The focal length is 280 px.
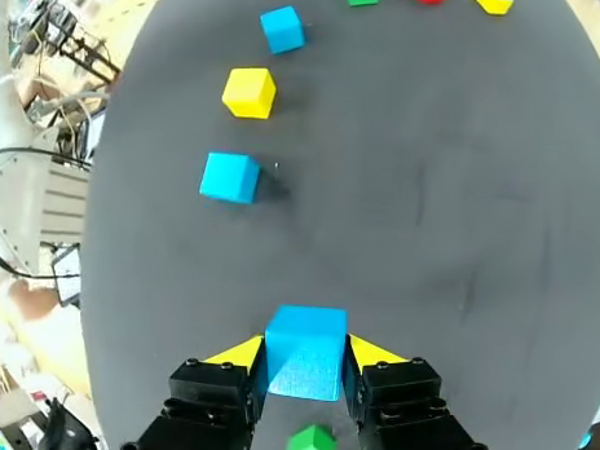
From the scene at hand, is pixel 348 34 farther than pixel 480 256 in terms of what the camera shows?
Yes

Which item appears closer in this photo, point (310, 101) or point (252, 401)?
point (252, 401)

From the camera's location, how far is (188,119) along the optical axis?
0.223 metres

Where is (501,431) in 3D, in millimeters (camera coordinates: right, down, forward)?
(197, 201, 153)

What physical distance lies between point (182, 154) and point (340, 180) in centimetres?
13.8

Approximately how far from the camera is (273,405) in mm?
190

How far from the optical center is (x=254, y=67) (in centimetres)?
21.8

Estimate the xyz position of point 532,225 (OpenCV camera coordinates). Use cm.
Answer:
(19.5, -0.3, 17.0)

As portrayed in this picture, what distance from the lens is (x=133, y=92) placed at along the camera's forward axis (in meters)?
0.240

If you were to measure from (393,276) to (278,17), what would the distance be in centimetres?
23.4

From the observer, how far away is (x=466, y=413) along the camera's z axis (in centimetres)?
16.4

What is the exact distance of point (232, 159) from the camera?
0.179 meters

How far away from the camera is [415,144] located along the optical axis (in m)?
0.191

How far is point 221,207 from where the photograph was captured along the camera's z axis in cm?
21.0

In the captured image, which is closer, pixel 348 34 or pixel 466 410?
pixel 466 410

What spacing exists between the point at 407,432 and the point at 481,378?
0.187 meters

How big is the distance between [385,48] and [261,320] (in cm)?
25.6
